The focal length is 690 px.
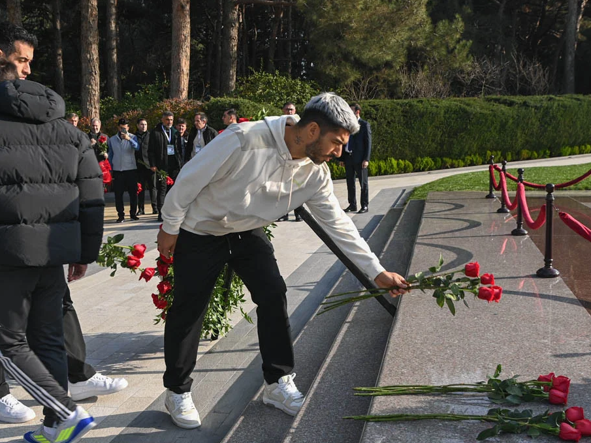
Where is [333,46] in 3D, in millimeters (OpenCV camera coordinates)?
(1335, -6191, 24620)

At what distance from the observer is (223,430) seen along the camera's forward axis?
385cm

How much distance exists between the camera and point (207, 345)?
209 inches

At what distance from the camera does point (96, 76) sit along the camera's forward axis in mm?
22376

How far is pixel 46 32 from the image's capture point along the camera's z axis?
29.8m

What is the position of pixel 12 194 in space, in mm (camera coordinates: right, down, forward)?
(-1336, -127, 3244)

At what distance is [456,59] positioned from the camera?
1154 inches

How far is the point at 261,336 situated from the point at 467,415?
4.08 ft

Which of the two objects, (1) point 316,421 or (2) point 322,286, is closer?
(1) point 316,421

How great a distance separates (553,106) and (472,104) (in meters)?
3.87

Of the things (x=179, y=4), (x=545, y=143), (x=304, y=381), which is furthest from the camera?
(x=545, y=143)

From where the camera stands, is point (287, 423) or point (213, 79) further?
point (213, 79)

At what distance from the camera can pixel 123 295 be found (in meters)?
6.88

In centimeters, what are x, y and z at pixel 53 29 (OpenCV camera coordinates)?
(-973, -776, 2771)

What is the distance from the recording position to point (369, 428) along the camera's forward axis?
309 centimetres

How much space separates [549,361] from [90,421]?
244 centimetres

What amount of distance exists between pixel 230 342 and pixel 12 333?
2.29 m

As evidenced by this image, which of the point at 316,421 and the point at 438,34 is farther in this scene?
the point at 438,34

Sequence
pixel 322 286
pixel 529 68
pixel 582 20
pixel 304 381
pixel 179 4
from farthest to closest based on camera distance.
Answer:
pixel 582 20 > pixel 529 68 > pixel 179 4 > pixel 322 286 > pixel 304 381

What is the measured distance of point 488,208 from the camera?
34.2 ft

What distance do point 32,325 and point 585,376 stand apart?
283 cm

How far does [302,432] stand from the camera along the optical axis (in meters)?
3.38

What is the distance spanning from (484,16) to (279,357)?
36.8 m
